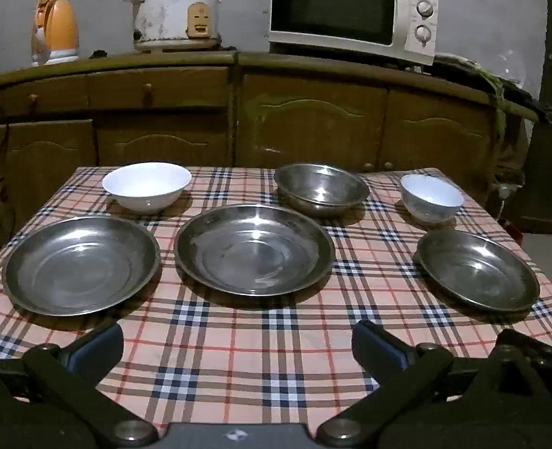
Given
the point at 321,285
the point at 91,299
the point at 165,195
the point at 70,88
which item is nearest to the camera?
the point at 91,299

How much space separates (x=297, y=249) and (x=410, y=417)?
437mm

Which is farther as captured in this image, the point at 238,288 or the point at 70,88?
the point at 70,88

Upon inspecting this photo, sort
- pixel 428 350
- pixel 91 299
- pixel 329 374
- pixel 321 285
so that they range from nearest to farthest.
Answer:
pixel 428 350
pixel 329 374
pixel 91 299
pixel 321 285

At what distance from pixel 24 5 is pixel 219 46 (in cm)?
93.9

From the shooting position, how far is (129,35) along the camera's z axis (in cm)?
115.8

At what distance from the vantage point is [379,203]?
0.68 meters

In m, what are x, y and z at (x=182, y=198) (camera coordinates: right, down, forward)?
(-0.167, -0.048, 0.624)

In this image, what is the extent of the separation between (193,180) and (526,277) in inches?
24.97

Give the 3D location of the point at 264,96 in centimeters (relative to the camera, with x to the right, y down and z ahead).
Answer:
(-2.5, -31.7, 84.1)

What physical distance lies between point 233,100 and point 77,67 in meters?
0.43

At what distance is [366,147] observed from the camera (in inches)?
35.49

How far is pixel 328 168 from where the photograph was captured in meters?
0.69

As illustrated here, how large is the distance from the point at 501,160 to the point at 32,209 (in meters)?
1.59

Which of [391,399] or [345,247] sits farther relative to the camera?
[345,247]

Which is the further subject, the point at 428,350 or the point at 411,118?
the point at 411,118

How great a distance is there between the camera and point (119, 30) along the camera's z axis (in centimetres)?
114.3

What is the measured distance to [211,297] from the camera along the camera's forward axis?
1.352ft

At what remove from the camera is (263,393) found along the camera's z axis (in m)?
0.30

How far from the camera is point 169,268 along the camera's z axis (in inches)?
17.74

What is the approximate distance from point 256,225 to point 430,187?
1.224 ft

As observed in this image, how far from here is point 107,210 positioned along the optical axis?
55.9 cm

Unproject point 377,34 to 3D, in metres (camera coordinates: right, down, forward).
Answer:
(0.281, -0.507, 0.828)
